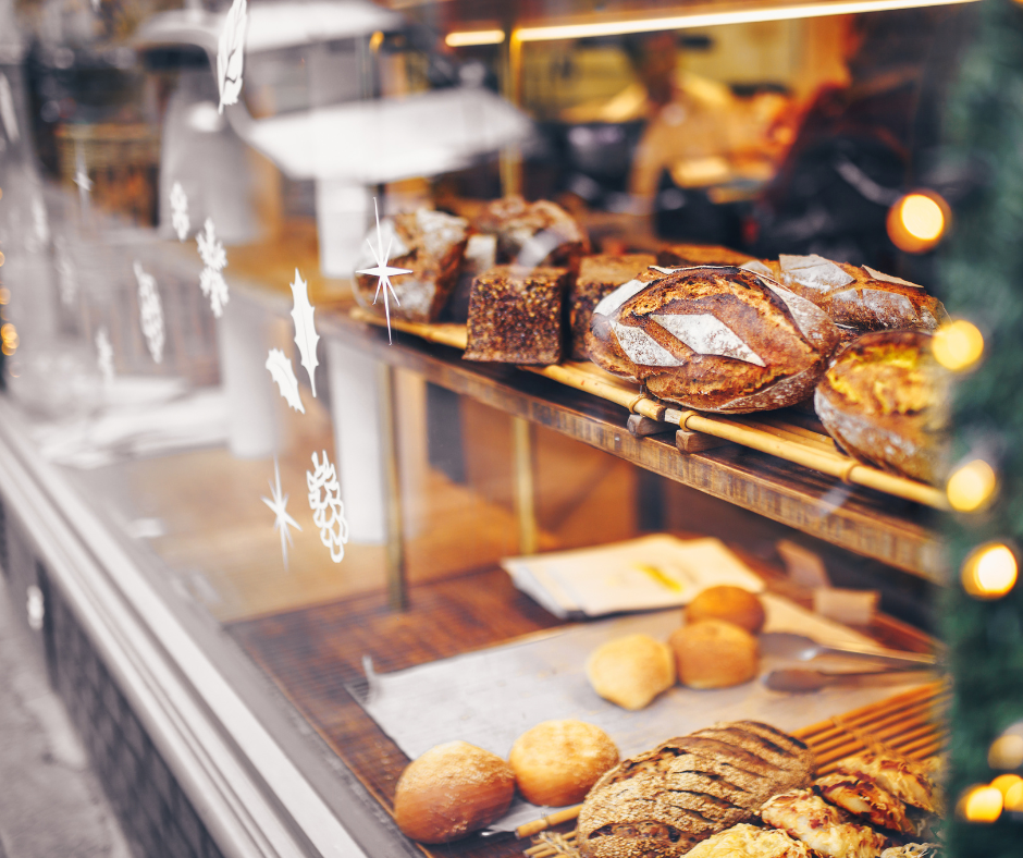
Is it the case that pixel (394, 667) is closer to the camera than pixel (731, 341)?
a) No
b) Yes
Answer: a)
Depth to the wooden shelf located at (661, 455), please.
a) 0.9 m
b) 3.5 m
c) 1.5 m
d) 2.3 m
Answer: c)
Can you tell me whether pixel (965, 690) or the dark baked loaf located at (713, 338) is closer to the camera?
a) the dark baked loaf located at (713, 338)
b) pixel (965, 690)
Answer: b)
Judging from the image, how far is the dark baked loaf located at (713, 338) from pixel (1011, 260)?
a) 0.9 m
b) 0.5 m
c) 1.8 m
Answer: b)
